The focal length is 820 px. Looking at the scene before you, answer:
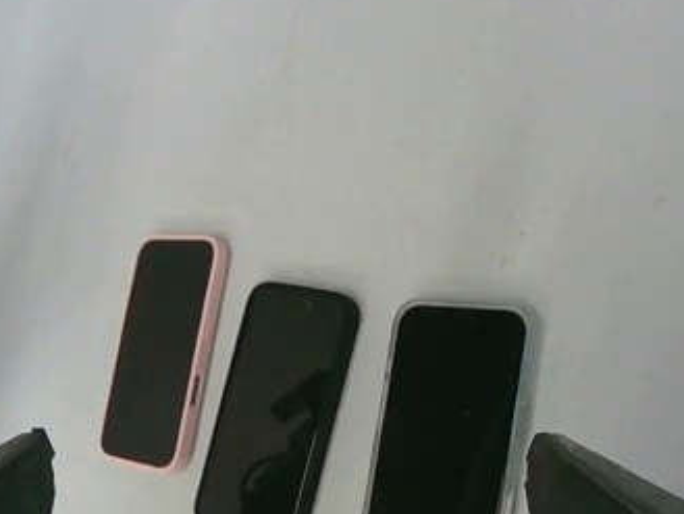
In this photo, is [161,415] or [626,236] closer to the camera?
[626,236]

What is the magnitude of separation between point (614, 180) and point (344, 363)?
0.164 metres

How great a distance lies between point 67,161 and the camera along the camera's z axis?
637 millimetres

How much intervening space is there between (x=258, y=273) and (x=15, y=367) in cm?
23.6

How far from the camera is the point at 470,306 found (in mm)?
411

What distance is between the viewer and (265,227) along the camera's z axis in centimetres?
50.8

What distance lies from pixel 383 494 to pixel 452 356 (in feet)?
0.255

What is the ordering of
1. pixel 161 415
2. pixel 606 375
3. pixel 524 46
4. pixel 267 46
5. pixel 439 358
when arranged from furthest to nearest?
pixel 267 46 → pixel 161 415 → pixel 524 46 → pixel 439 358 → pixel 606 375

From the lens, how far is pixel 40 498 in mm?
134

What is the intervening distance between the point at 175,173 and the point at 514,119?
241mm

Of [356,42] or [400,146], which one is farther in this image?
[356,42]

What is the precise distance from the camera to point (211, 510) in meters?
0.456

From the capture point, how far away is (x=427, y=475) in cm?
39.5

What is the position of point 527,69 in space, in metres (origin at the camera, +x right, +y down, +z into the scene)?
(0.096, -0.096, 0.443)

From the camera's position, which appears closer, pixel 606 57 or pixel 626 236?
pixel 626 236

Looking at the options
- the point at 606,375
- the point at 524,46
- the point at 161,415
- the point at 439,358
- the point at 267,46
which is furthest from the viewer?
the point at 267,46

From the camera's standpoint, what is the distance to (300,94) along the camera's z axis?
52.4 cm

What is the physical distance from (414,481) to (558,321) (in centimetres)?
10.4

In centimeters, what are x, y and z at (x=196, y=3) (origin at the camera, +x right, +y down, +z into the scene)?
(-10.5, -18.0, 60.3)

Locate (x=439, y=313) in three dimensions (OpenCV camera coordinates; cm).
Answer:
(4.9, 2.9, 41.6)

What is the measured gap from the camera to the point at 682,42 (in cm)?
40.2

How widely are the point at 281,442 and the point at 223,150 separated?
20.5 cm

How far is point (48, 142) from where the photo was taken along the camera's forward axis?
65.5 centimetres
